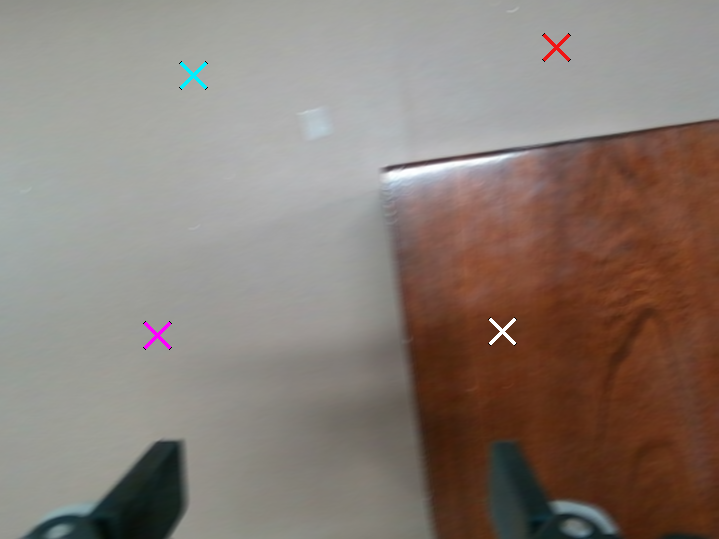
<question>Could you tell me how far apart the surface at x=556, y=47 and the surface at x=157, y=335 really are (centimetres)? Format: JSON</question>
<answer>{"answer_cm": 51.3}</answer>
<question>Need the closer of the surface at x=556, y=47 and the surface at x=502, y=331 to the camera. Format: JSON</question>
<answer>{"answer": "surface at x=502, y=331"}</answer>
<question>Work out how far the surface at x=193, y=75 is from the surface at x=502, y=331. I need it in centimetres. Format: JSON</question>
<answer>{"answer_cm": 41.0}</answer>
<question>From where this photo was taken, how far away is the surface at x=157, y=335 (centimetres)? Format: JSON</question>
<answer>{"answer_cm": 56.2}</answer>
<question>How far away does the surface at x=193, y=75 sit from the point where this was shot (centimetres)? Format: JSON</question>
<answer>{"answer_cm": 53.6}</answer>
